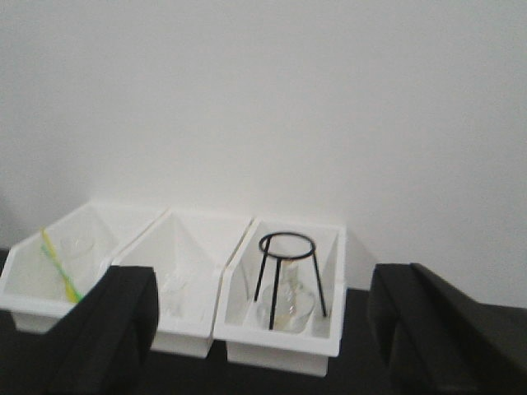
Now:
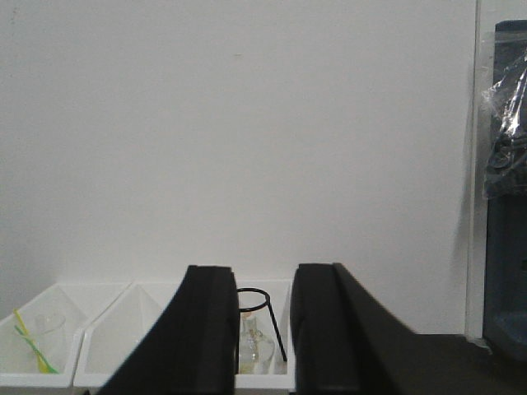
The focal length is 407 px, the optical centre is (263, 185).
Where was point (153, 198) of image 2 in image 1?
[193, 122]
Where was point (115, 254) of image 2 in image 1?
[150, 180]
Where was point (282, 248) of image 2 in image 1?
[334, 192]
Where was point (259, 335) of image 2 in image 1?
[299, 286]
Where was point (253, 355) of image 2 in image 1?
[290, 308]
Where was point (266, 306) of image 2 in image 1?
[310, 256]
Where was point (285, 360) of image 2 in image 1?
[325, 316]
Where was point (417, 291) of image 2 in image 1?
[488, 257]
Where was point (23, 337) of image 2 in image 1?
[50, 258]
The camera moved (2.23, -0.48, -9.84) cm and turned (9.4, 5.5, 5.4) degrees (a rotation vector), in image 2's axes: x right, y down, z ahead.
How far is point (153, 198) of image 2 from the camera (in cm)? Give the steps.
Same point in image 1: (193, 122)
Lens distortion: small
Without the rotation = (193, 122) rotated by (-9.4, -5.5, -5.4) degrees = (150, 197)
Shift in x = 150 - 153 = -3 px, too small to triangulate
Depth by eye ~ 75.1 cm
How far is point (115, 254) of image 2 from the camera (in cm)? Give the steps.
Same point in image 1: (150, 180)
Lens distortion: small
Without the rotation = (150, 180) rotated by (-9.4, -5.5, -5.4) degrees = (108, 261)
Shift in x = 108 - 115 = -7 px, too small to triangulate
Depth by eye ~ 77.5 cm
